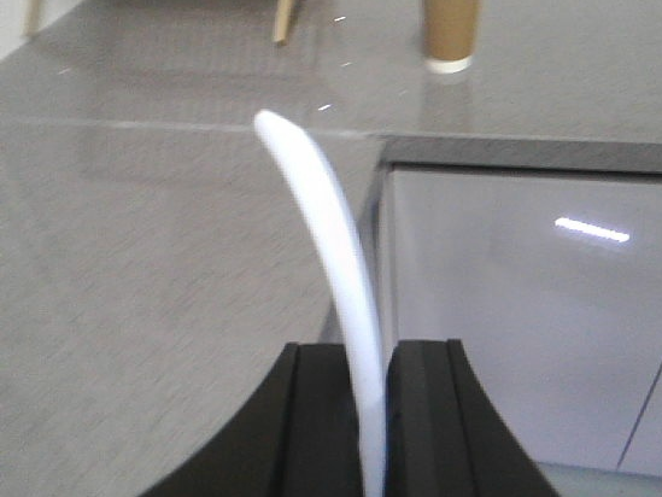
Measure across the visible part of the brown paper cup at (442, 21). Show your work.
True size ≈ 7.4 cm
Opposite edges: (422, 21), (478, 21)
Size in pixels = 478 - 422 = 56 px
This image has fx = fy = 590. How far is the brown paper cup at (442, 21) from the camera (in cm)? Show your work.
Depth = focal length · true size / size in pixels = 590 · 7.4 / 56 = 78.0 cm
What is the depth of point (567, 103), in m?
0.727
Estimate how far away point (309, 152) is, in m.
0.105
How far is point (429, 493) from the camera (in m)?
0.077
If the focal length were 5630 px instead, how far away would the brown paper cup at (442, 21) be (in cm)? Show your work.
Depth = focal length · true size / size in pixels = 5630 · 7.4 / 56 = 744.0 cm
